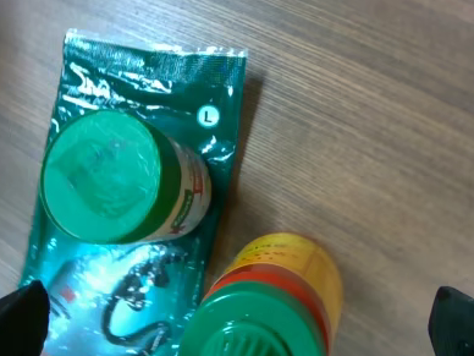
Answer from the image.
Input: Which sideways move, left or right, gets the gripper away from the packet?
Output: Right
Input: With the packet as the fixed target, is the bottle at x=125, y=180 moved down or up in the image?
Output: Down
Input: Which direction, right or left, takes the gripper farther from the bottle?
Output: Right
